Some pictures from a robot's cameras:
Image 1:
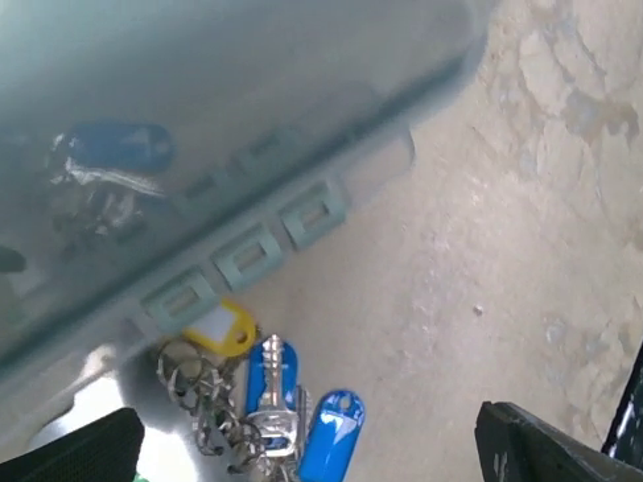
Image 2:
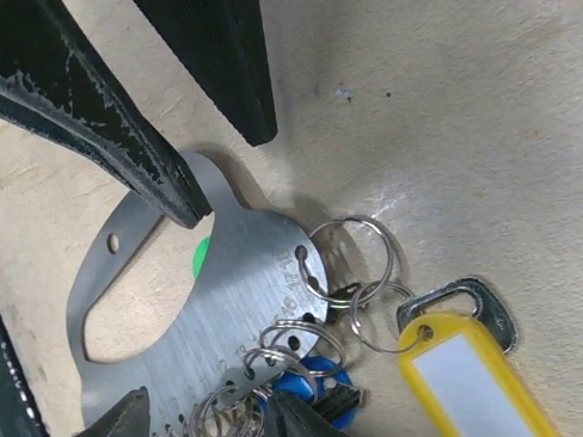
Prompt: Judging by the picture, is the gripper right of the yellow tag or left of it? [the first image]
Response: Right

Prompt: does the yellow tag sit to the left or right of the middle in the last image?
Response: Right

